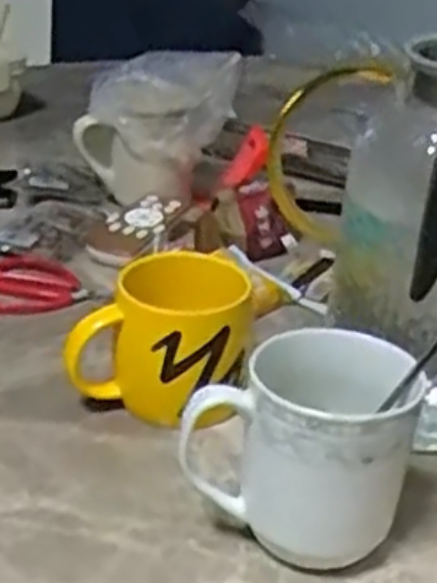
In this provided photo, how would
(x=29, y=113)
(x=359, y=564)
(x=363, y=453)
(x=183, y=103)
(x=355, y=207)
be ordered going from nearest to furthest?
1. (x=363, y=453)
2. (x=359, y=564)
3. (x=355, y=207)
4. (x=183, y=103)
5. (x=29, y=113)

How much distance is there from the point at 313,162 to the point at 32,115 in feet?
1.02

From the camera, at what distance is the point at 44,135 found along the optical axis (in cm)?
98.0

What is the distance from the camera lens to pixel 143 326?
545mm

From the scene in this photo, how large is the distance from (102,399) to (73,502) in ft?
0.28

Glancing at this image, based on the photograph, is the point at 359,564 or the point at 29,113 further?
the point at 29,113

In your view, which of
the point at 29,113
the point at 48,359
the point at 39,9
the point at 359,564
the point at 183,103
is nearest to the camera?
the point at 359,564

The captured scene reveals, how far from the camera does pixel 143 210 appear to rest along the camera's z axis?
0.80 meters

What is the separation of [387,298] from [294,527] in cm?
14.7

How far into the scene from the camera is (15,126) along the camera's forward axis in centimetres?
100.4

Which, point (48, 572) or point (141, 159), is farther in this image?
point (141, 159)

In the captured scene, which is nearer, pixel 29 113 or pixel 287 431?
pixel 287 431

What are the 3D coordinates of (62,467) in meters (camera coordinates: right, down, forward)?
(-0.088, 0.100, 0.523)

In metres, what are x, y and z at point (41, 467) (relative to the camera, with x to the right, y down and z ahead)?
(-0.100, 0.099, 0.518)

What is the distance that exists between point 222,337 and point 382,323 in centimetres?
9.1

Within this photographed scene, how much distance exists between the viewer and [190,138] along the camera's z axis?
32.55 inches

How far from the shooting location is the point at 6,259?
0.72 meters

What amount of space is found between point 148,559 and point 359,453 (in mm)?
127

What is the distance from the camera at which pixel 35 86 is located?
103.6 centimetres

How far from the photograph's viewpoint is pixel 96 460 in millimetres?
533

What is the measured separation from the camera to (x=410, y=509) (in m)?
0.51

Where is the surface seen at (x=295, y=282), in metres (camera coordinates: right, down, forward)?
(0.060, -0.006, 0.730)

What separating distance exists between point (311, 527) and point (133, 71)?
0.48m
